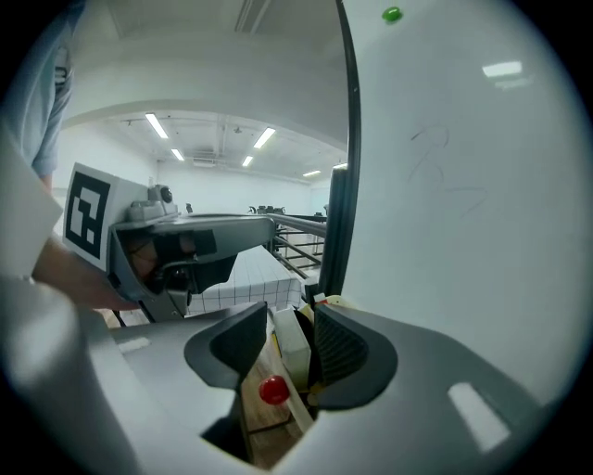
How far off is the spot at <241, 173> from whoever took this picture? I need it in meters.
About 4.62 metres

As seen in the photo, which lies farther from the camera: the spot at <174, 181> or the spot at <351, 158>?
The spot at <174, 181>

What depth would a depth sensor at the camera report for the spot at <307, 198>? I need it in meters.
About 5.10 metres

